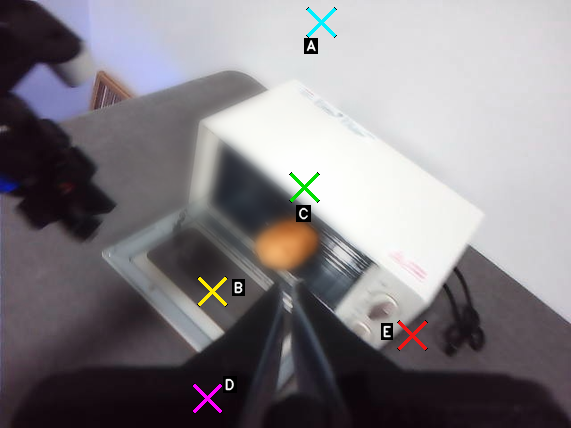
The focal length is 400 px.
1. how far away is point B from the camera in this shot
23.2 inches
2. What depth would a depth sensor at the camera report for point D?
2.1 inches
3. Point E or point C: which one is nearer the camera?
point C
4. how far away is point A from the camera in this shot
30.4 inches
